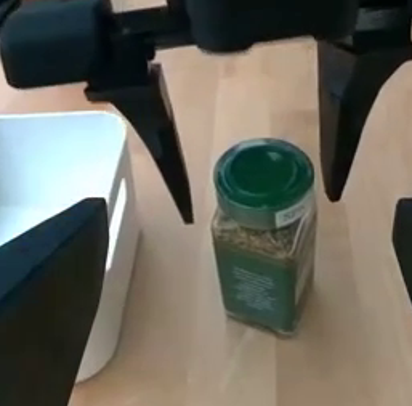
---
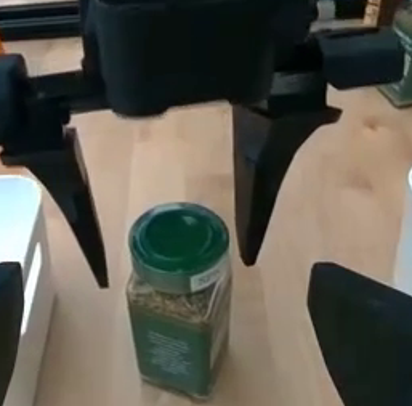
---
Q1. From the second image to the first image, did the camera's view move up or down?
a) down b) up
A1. a

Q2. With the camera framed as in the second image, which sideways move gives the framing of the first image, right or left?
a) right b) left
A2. b

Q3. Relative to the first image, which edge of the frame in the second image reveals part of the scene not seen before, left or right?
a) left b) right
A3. b

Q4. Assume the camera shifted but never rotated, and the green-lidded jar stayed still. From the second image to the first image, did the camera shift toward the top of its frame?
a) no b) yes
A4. a

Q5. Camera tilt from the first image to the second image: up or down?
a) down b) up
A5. b

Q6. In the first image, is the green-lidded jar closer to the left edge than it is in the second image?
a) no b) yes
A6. a

